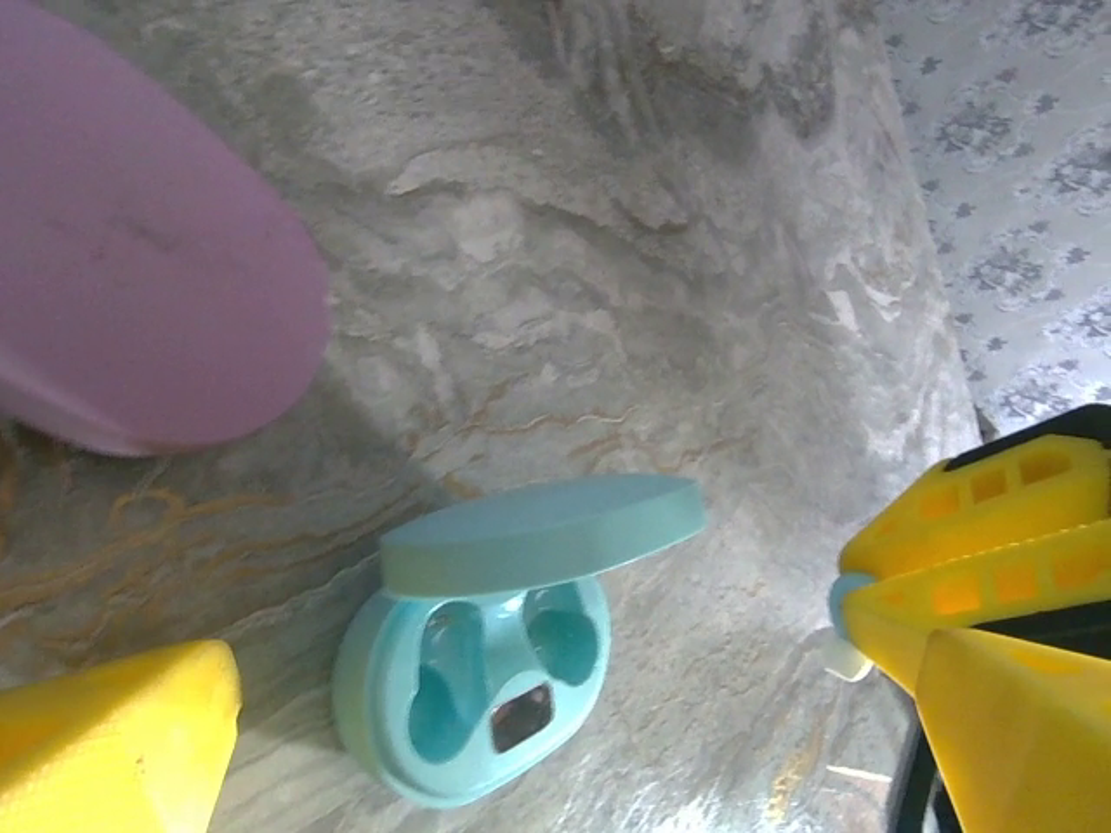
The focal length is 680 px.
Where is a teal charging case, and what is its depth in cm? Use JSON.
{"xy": [473, 663], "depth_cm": 11.9}
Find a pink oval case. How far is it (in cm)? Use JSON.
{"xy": [164, 282], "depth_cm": 8.0}
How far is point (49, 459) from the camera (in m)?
0.09
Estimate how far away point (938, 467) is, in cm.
17.6
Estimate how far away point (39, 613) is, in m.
0.09
